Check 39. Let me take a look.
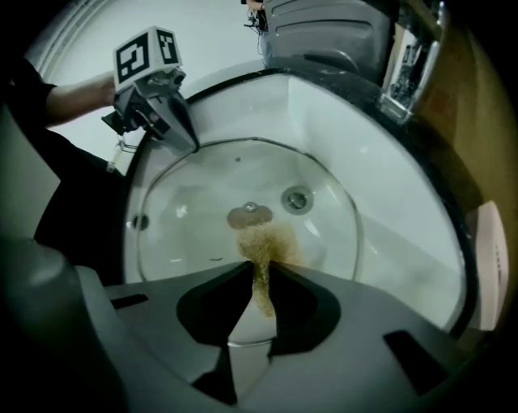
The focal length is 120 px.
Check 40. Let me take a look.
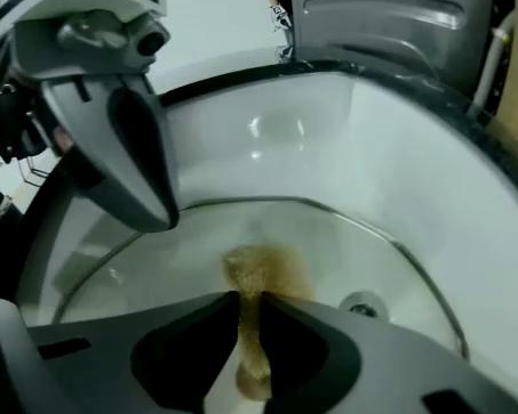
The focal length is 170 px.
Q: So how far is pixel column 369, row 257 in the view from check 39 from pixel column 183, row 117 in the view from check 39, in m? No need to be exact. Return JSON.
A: {"answer_m": 0.34}
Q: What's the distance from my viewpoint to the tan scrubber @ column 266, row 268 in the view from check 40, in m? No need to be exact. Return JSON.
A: {"answer_m": 0.12}
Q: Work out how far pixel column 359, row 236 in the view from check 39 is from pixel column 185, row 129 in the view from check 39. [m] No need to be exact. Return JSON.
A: {"answer_m": 0.30}
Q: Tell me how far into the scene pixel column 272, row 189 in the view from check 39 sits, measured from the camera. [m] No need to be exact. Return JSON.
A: {"answer_m": 0.23}
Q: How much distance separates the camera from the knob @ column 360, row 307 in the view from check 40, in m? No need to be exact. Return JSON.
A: {"answer_m": 0.15}
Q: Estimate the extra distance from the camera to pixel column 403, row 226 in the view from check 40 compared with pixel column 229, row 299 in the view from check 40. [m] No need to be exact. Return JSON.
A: {"answer_m": 0.06}
